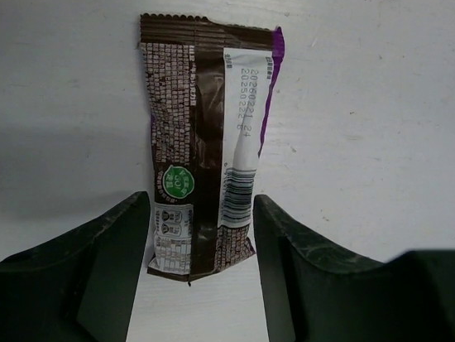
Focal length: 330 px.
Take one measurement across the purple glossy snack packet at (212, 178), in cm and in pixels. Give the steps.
True span ≈ 12.4 cm
Edge pixels: (212, 22), (212, 273)
Apparent span = 273 − 22 = 251 px
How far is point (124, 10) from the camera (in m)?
0.129
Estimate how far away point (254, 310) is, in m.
0.221
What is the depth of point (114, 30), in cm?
13.1
